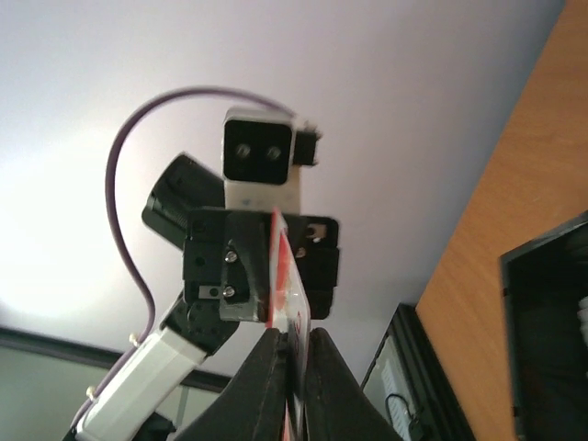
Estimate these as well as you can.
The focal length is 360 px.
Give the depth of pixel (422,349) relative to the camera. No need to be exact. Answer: It's about 22 in away.
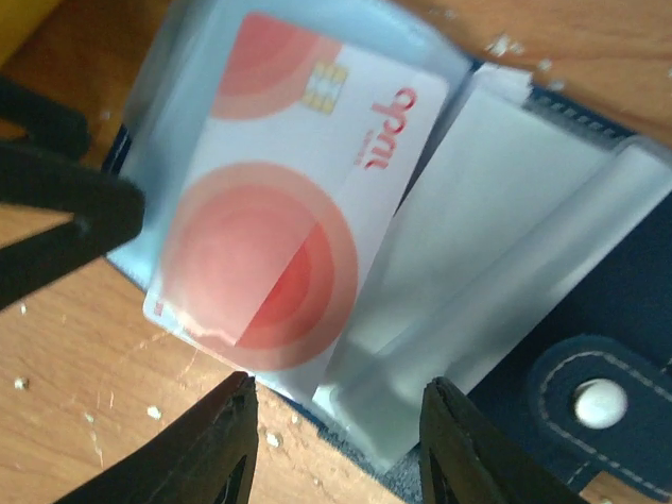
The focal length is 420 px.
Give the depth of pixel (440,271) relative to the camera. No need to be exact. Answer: It's about 4 in away.
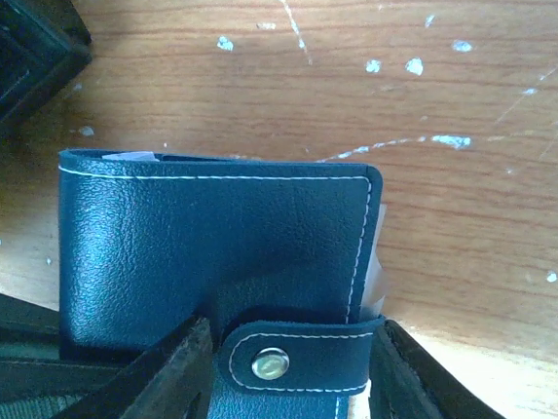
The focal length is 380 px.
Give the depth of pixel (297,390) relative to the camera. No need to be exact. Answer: It's about 3 in away.
